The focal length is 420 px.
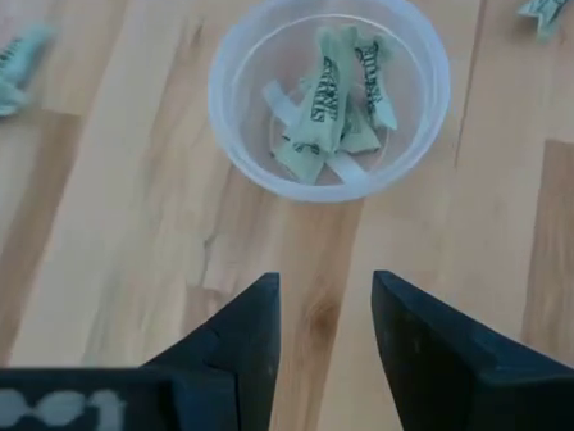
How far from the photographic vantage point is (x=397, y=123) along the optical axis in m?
0.228

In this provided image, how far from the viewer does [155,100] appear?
25.6cm

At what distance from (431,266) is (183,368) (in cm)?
17.7

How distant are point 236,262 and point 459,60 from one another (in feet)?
0.553

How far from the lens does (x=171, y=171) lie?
0.244 meters

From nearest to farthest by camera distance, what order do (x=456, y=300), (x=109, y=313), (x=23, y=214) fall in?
(x=456, y=300), (x=109, y=313), (x=23, y=214)

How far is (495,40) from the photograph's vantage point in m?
0.232

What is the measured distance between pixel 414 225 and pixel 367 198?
0.094ft

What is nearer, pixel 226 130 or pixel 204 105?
pixel 226 130

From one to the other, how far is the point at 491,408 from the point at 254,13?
0.627ft

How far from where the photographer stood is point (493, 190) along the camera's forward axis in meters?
0.215

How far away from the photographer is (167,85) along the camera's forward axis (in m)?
0.257

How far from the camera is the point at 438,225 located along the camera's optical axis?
8.47 inches

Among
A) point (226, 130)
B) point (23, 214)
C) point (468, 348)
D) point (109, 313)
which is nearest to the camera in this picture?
point (468, 348)

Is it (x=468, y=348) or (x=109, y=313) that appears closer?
(x=468, y=348)

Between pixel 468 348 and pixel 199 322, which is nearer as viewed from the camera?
pixel 468 348

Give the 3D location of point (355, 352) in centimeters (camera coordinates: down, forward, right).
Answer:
(6.9, 20.8, 3.5)

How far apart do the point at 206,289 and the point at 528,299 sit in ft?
0.539

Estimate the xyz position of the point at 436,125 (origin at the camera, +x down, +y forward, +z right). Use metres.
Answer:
(-0.037, 0.171, 0.062)

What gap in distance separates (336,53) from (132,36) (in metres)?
0.144

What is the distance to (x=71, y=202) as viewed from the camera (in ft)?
0.817

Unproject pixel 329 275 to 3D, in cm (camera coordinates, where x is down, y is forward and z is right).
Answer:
(3.1, 21.8, 2.3)

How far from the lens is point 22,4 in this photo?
0.287m
